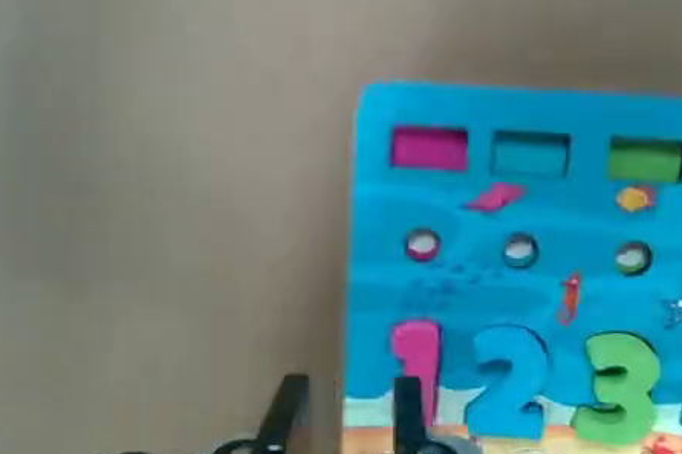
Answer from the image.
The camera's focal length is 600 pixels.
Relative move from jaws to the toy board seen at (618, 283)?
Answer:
right by 8.4 cm, up by 2.3 cm, forward by 4.3 cm
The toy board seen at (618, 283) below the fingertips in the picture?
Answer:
no
